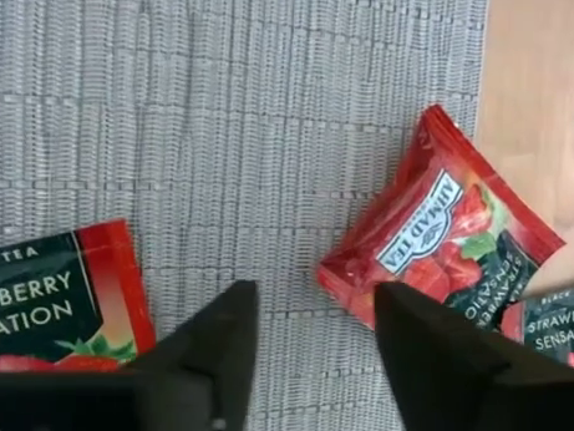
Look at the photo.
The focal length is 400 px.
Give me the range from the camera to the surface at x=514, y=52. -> about 0.135 m
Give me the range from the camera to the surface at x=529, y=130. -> about 0.139 m
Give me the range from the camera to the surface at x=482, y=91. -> about 0.132 m
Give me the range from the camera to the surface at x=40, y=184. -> about 0.095 m
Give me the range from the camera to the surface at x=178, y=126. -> about 0.104 m
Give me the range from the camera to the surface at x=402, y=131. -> about 0.124 m
